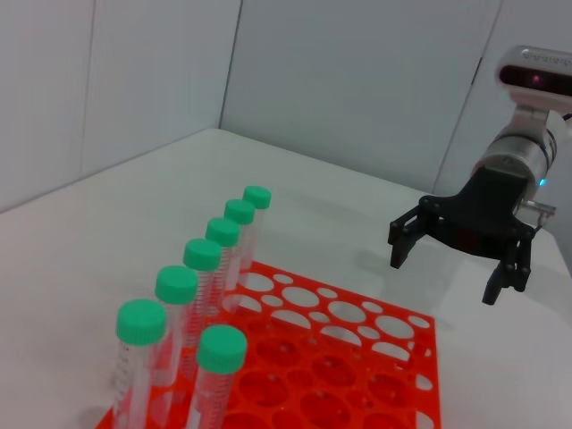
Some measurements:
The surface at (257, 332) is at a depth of 36.0cm.
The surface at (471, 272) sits 65.4cm from the camera.
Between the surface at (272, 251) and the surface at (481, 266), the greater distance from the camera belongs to the surface at (481, 266).
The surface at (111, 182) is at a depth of 63.2cm.
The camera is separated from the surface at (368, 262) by 60.9cm.
